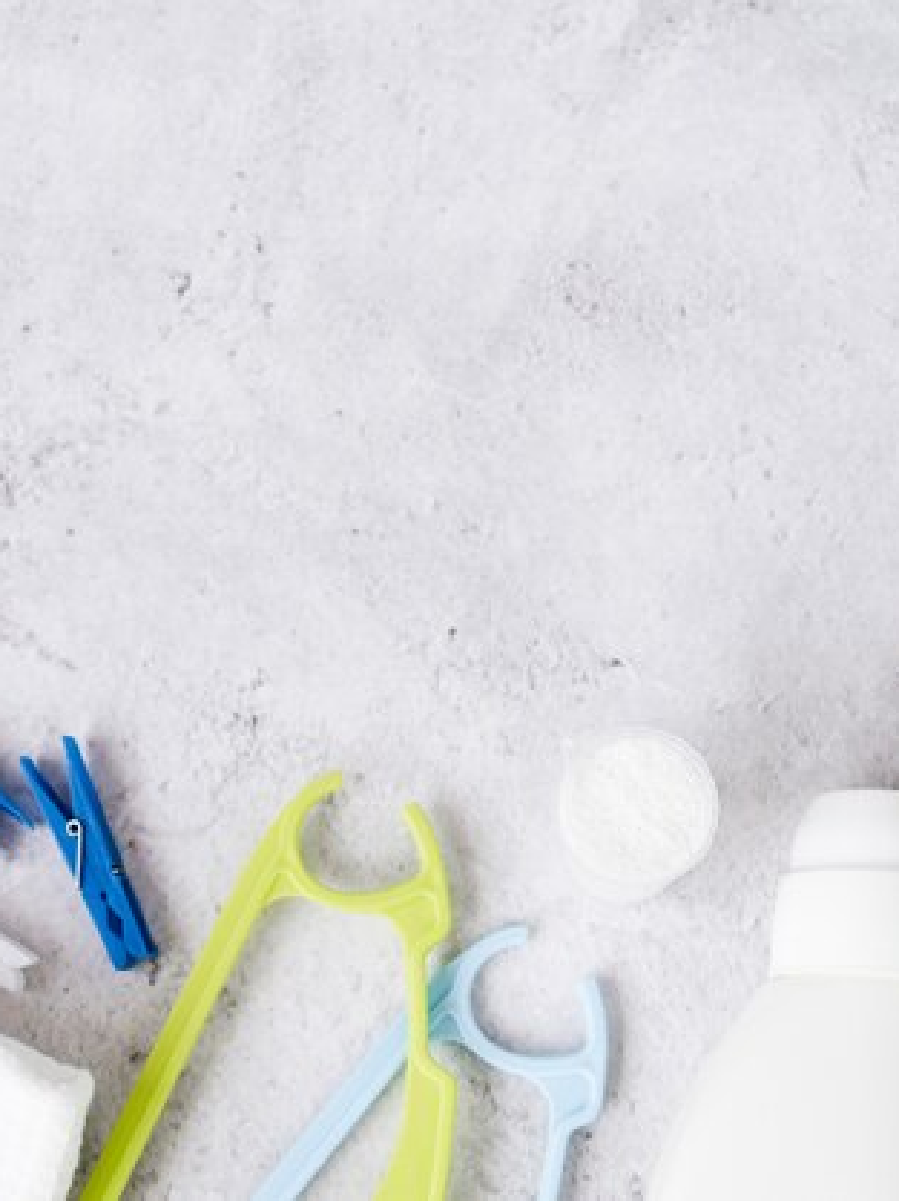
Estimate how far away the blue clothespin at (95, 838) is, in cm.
77.6
